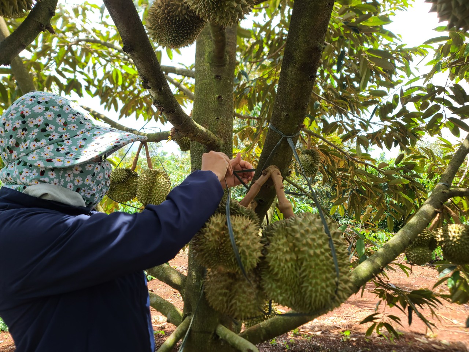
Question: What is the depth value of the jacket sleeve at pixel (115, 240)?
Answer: Approximately 31.4 in.

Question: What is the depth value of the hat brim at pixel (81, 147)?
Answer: Approximately 37.2 in.

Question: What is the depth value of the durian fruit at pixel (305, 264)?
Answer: Approximately 33.2 in.

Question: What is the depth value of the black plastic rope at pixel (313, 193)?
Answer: Approximately 31.4 in.

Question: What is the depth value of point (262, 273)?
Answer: Approximately 35.8 in.

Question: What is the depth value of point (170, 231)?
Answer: Approximately 32.2 in.

